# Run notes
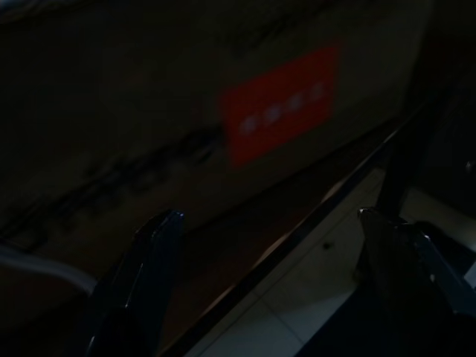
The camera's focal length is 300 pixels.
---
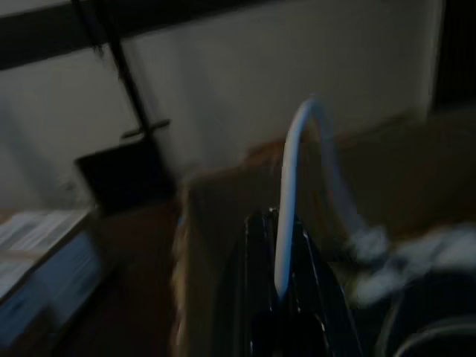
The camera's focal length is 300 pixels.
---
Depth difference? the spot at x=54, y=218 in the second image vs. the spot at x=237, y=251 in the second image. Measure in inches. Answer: 17.0 inches
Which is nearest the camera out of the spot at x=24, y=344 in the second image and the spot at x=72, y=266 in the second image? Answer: The spot at x=24, y=344 in the second image
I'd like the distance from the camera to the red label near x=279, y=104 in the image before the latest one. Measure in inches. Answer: 8.3 inches
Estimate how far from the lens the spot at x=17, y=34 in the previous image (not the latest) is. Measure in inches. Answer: 4.3 inches
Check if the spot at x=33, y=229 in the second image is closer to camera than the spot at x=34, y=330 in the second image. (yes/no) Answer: No
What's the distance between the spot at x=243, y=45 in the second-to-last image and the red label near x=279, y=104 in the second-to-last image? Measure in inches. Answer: 2.1 inches
